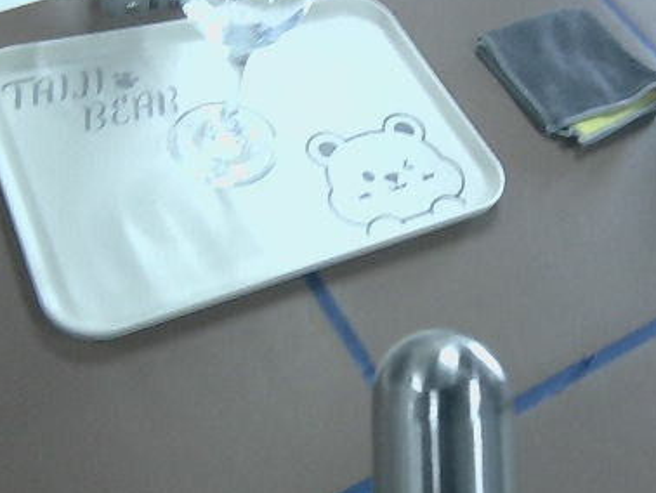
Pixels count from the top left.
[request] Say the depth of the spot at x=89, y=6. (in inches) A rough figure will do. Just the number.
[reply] 23
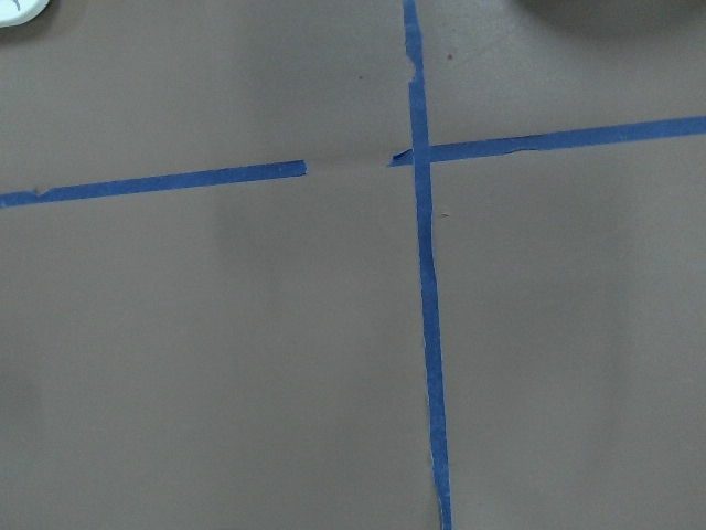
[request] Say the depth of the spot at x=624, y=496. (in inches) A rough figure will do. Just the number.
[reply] 11
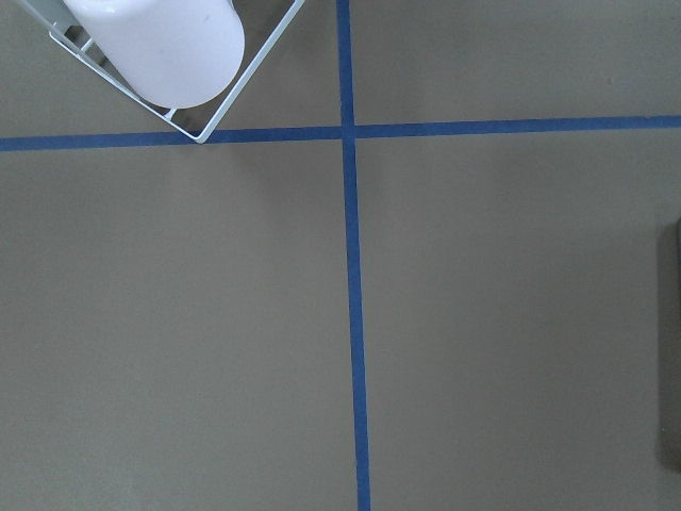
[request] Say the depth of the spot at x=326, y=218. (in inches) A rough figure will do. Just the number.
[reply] 15
